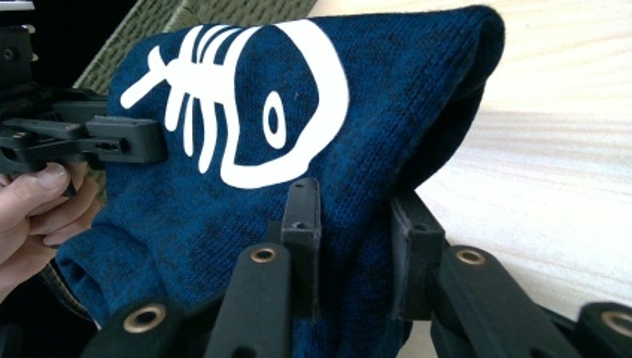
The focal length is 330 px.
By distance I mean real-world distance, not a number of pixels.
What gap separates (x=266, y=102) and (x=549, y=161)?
0.539ft

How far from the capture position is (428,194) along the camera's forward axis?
0.699 feet

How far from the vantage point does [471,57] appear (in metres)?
0.075

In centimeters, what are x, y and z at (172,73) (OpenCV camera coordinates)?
(-7.8, -5.7, 17.7)

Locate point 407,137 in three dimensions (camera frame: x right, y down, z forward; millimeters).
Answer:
(22, -10, 77)

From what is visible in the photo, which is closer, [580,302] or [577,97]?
[580,302]

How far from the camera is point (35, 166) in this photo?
18.1cm

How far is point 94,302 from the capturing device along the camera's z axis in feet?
0.577

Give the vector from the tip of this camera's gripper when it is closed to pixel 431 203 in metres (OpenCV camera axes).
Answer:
(0.066, 0.009, 0.097)

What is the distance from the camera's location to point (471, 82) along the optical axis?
83mm

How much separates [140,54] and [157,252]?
12.4 cm

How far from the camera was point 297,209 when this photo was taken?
77mm

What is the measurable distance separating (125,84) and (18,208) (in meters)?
0.101

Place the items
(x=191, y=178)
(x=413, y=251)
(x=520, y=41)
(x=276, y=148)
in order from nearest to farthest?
(x=413, y=251)
(x=276, y=148)
(x=191, y=178)
(x=520, y=41)

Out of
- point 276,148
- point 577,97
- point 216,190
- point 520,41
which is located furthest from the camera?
point 520,41

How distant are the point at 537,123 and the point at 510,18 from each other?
0.322ft

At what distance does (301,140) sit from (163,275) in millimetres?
87

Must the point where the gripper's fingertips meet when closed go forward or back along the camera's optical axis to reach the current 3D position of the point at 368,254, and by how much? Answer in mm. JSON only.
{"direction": "back", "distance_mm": 30}

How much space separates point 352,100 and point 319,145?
0.016m

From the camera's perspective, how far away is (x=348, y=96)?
89 mm

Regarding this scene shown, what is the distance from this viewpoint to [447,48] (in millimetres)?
74

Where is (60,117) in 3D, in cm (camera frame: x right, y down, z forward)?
(-17.3, -4.2, 21.7)

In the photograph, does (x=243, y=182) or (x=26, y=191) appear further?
(x=26, y=191)

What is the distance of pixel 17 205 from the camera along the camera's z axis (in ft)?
0.648

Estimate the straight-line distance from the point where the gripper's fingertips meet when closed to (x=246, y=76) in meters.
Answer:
0.056

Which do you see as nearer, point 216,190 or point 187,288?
point 187,288

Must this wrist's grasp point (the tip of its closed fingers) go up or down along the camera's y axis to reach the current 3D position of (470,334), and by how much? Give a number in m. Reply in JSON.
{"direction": "down", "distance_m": 0.019}
